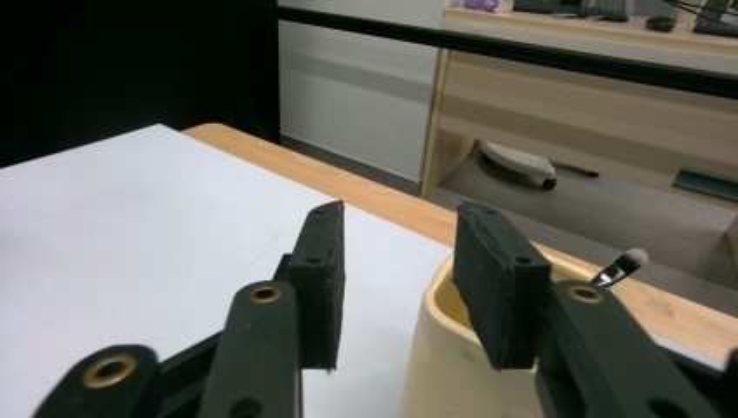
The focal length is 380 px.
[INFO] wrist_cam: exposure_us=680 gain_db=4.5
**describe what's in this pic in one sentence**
A black two-finger gripper is over a table with a white sheet on it, next to a cream-colored container with a brush sticking out, with a desk in the background.

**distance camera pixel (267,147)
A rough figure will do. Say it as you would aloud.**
sixty centimetres

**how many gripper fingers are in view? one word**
Two

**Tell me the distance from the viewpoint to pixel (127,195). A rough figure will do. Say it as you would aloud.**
forty-three centimetres

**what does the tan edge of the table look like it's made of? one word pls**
Wood

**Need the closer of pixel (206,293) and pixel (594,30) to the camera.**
pixel (206,293)

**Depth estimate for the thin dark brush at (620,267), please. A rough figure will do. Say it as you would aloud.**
eighteen centimetres

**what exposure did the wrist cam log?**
680 us

